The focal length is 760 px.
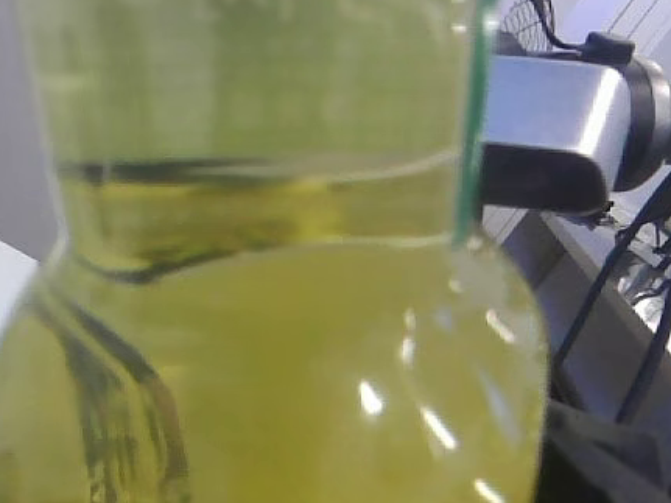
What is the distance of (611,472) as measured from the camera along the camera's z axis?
0.333 ft

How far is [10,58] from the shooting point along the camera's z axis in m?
1.052

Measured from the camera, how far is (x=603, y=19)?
2.174 metres

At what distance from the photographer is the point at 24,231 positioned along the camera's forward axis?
1172 millimetres

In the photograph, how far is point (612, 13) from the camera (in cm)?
217.4

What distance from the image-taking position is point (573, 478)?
0.325ft
